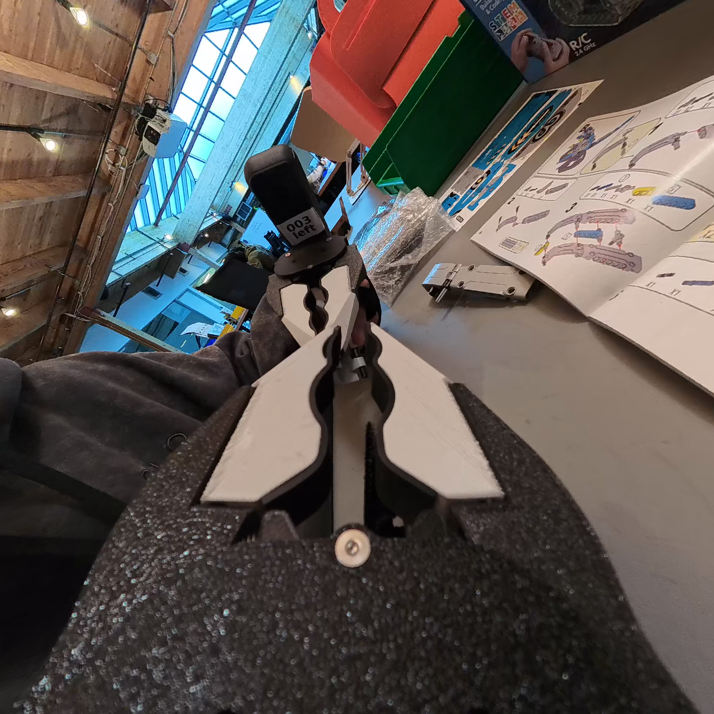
the spot at pixel (558,328) to the spot at pixel (51,36) straight line (cm): 504.1
camera range to the spot at pixel (51,36) (cm): 284.5
the spot at pixel (617,88) z distance from camera (cm): 24.9
distance camera to the spot at pixel (410,551) (cm): 5.1
